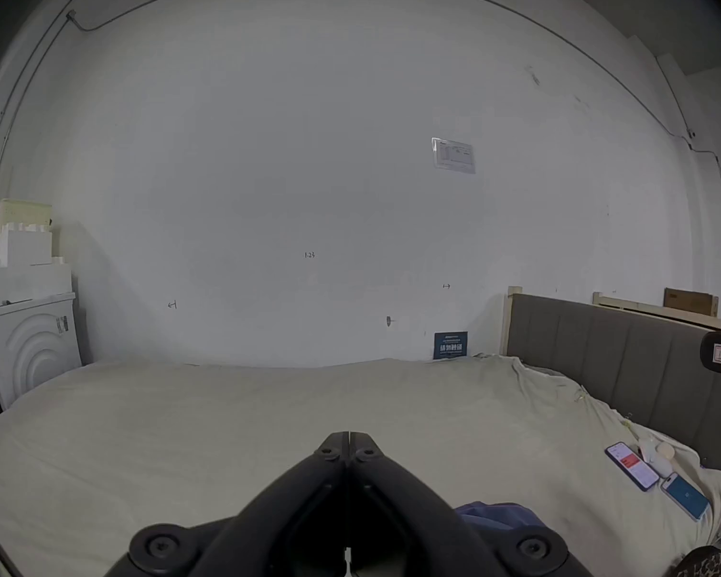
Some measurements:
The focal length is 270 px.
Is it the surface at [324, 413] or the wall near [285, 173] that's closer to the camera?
Going with the surface at [324, 413].
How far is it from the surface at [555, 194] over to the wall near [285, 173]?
Best guess: 1455 millimetres.
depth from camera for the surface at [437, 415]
The depth is 652 millimetres.
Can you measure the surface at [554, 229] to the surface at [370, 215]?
Estimated: 1058 millimetres.
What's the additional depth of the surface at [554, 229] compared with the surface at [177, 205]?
261 millimetres.
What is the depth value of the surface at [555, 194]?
It's 1261 millimetres away.
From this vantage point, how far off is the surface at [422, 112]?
Approximately 1136 millimetres.
